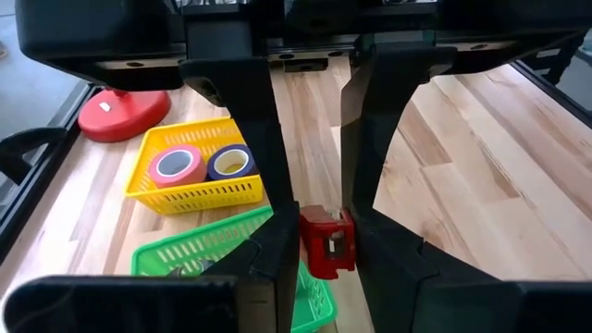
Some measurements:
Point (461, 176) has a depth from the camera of thirty-five centimetres.
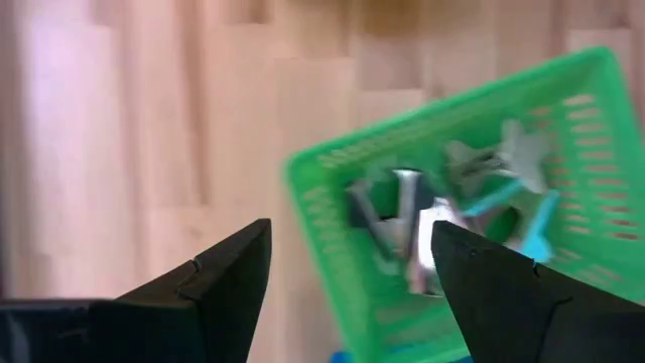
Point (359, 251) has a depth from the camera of twenty centimetres.
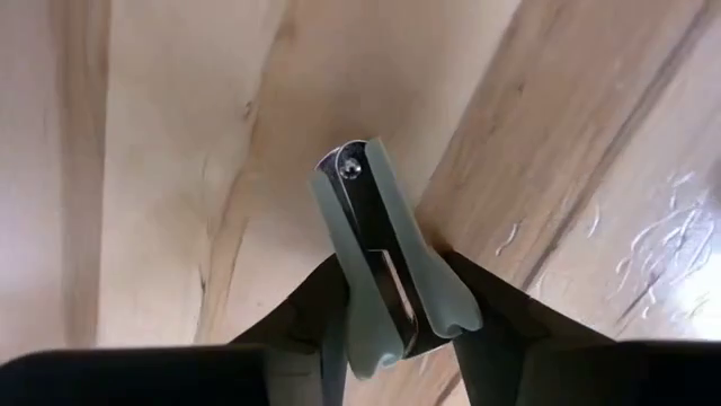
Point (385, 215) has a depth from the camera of nine centimetres.
